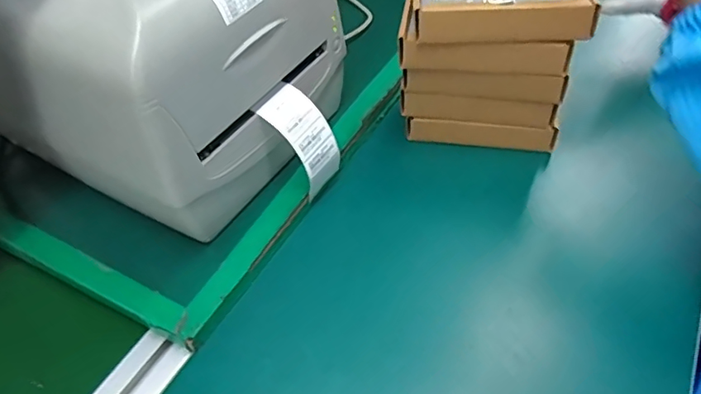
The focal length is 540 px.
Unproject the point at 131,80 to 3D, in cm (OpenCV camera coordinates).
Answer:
(-12.5, -6.6, 30.6)

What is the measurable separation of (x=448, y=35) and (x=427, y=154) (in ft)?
0.404

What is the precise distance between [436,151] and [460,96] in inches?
2.38

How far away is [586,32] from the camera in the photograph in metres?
0.392

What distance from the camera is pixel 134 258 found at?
0.423 metres

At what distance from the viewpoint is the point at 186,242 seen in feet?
1.379

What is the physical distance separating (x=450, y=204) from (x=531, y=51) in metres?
0.163

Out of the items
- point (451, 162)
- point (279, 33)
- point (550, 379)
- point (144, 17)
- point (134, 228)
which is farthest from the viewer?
point (550, 379)

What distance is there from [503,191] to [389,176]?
10.6 cm

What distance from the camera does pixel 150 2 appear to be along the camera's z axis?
0.314 meters

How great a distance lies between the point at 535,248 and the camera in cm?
52.6

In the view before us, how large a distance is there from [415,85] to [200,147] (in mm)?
192

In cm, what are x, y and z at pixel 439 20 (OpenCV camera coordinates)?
(6.5, -13.0, 39.6)

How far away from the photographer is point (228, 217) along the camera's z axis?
417mm

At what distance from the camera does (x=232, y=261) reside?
40.4 centimetres

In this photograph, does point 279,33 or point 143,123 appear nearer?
point 143,123

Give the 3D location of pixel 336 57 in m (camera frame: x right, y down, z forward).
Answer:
(-0.012, -0.120, 0.464)

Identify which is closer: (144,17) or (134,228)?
(144,17)

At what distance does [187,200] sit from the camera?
36.3 centimetres

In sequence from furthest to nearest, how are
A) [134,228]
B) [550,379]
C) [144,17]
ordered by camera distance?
1. [550,379]
2. [134,228]
3. [144,17]

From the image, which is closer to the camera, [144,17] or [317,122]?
[144,17]

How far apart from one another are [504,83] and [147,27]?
0.271 metres

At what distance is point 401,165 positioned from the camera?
1.634 ft
